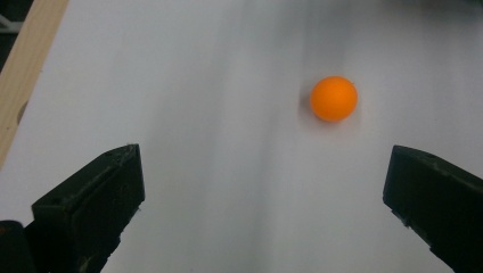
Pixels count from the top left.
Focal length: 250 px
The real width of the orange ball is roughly 1.5 in.
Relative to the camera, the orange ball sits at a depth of 8.2 in.
